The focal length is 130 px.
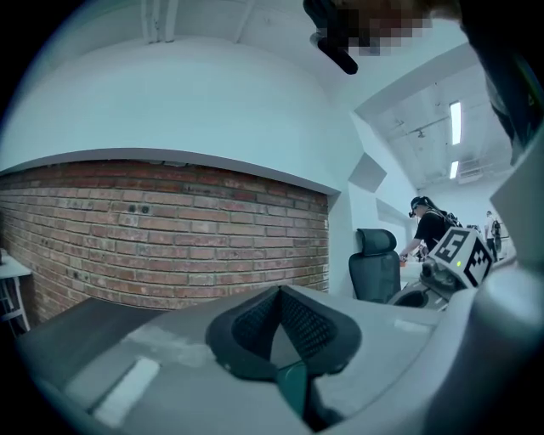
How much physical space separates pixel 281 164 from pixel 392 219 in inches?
48.35

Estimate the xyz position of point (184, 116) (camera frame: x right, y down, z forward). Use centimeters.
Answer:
(-39.1, -44.9, 40.7)

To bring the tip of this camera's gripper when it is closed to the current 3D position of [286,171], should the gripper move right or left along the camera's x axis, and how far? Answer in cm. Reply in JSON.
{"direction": "right", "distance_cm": 5.4}

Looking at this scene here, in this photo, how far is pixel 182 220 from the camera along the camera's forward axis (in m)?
0.497

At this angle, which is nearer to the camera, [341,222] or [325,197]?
[341,222]

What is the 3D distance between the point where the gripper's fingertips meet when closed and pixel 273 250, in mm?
558

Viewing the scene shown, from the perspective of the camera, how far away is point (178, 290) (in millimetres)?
454

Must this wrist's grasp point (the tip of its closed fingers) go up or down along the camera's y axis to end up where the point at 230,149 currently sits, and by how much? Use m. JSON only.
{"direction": "up", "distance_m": 0.345}

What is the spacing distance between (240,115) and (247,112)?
0.049 metres

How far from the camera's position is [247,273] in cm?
59.2

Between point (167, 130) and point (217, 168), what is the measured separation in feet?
0.927

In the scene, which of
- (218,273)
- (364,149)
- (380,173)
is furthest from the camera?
(380,173)

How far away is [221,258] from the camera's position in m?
0.551

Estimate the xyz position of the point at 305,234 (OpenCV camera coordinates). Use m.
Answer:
(0.189, 0.097, 0.750)

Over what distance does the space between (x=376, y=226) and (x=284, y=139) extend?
87.4 centimetres

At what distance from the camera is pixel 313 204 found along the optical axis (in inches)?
31.44

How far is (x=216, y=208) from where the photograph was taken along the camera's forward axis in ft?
1.846

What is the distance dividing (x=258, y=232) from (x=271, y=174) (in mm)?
290

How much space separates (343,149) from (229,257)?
3.171 ft

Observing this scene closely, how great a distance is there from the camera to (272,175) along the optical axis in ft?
1.954

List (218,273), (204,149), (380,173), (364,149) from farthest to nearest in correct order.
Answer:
(380,173), (364,149), (218,273), (204,149)

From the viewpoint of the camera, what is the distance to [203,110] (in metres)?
0.442

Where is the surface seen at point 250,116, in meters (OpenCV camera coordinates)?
(-0.117, -0.509, 0.535)

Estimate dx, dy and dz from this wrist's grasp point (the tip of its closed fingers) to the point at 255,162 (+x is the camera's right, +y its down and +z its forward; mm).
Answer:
(-87, -295, 413)

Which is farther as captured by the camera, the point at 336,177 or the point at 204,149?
the point at 336,177

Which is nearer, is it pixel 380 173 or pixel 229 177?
pixel 229 177

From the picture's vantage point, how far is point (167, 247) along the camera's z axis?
1.503ft
